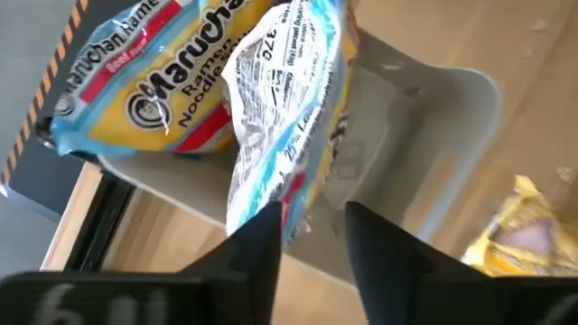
Question: Are the camera and the spot at pixel (480, 174) separated by more than 560 millimetres? Answer in JSON.
Answer: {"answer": false}

Question: The spot at pixel (363, 14) — depth, in millimetres? Roughly is fine. Answer in JSON.
Answer: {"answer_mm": 222}

Question: The spot at pixel (340, 286) is how far from the camera, in millimetres? Roughly is fine. Answer in JSON.
Answer: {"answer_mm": 254}

Question: At what distance from the camera does the spot at pixel (537, 16) appear, in millimetres? Roughly is fine. Answer in JSON.
Answer: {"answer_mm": 222}

Question: How far apart are the spot at pixel (537, 16) and the spot at pixel (212, 236) in real space, point to point, in millimetres? Roughly is fine. Answer in JSON.
Answer: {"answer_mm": 310}

Question: Would the spot at pixel (453, 184) be more than 500 millimetres from the camera in this shot? Answer in JSON.
Answer: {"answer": false}

Question: Tell me how far into the scene the spot at pixel (130, 211) sits, measured from the camera. Give it in millimetres. Roughly is fine. Answer in JSON.
Answer: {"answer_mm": 244}

